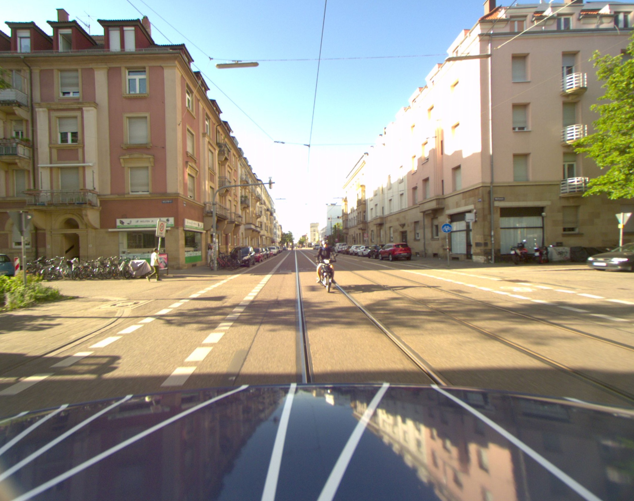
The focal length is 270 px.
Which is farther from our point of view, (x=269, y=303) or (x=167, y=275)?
(x=167, y=275)

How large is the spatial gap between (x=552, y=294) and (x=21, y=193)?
2626cm

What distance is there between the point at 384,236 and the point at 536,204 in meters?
20.2

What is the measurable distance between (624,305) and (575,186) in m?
15.2

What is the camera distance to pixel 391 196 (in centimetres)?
3589

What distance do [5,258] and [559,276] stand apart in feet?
92.2

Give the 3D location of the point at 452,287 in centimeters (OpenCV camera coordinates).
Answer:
(474, 131, 1019)

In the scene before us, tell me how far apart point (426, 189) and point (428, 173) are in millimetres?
1583

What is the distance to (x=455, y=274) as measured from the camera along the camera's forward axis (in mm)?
13838

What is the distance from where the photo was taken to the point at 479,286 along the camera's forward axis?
10.4 metres

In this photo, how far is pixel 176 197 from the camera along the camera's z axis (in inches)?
675

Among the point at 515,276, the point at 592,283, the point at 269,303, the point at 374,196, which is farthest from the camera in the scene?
the point at 374,196

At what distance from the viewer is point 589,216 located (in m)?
19.4

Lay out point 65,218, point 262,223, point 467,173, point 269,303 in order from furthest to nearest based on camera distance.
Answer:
point 262,223 > point 467,173 > point 65,218 > point 269,303

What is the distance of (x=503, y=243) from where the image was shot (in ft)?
63.4

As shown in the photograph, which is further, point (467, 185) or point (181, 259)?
point (467, 185)

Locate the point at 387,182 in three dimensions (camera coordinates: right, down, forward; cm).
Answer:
(919, -906, 3720)

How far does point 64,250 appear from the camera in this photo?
55.7ft

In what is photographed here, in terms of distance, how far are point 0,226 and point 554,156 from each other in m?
36.5

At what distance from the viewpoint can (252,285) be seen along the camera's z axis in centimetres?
1152

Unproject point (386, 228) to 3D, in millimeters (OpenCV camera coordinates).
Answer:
(9220, -3041, 38120)

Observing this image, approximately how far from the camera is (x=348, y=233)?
6550cm

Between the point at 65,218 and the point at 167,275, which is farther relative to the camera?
the point at 65,218
